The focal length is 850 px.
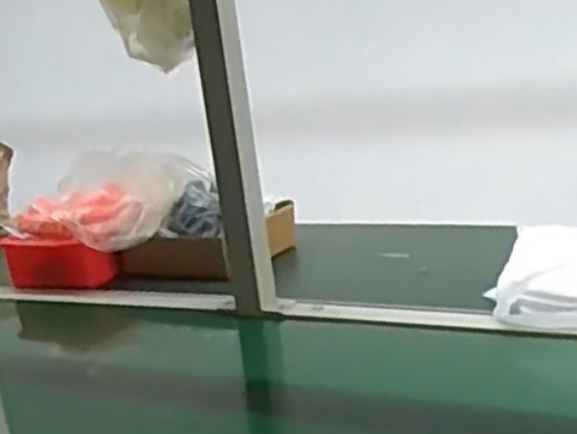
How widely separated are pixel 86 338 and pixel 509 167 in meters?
1.149

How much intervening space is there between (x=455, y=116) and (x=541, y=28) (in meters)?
0.284

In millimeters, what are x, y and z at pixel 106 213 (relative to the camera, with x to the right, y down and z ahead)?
(-269, -4, 1270)

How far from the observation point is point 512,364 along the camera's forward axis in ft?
3.326

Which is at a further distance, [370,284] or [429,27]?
[429,27]

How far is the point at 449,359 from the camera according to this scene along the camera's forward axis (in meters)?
1.052

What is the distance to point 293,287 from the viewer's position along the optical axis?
4.515 ft

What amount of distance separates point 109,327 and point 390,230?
486 mm

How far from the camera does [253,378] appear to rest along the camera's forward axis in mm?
1090

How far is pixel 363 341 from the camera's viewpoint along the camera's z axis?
1070 mm

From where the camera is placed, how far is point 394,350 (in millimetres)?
1067

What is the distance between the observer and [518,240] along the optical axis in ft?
3.829

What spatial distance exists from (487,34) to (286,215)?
806mm

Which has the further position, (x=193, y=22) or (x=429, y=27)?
(x=429, y=27)

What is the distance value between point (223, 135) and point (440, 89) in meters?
0.973

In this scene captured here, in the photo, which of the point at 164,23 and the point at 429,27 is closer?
the point at 164,23

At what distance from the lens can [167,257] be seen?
171.6 centimetres

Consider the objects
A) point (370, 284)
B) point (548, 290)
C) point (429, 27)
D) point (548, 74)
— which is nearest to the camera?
point (548, 290)

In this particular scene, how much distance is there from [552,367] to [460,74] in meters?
1.057

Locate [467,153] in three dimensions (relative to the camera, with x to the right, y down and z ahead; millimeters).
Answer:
(424, -151, 2000)

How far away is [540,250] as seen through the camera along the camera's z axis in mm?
1111

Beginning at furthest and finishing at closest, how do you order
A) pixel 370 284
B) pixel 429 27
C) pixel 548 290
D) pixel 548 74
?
pixel 548 74 > pixel 429 27 > pixel 370 284 > pixel 548 290

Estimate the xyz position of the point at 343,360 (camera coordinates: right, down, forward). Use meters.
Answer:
(0.072, 0.186, 1.093)
